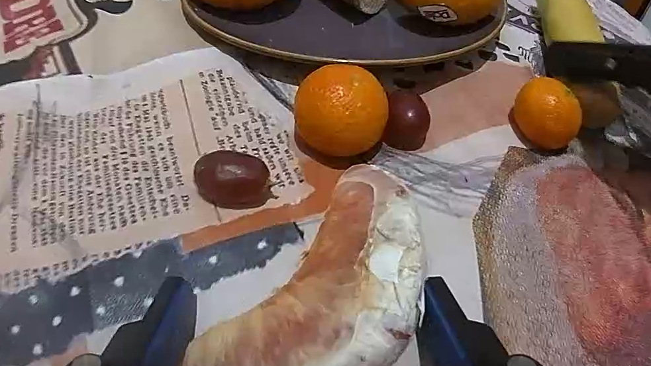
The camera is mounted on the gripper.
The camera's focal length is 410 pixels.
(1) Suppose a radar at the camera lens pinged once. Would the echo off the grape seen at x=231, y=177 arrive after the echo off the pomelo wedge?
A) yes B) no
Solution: A)
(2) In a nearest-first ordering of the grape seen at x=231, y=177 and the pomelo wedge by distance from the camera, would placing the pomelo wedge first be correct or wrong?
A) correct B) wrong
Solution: A)
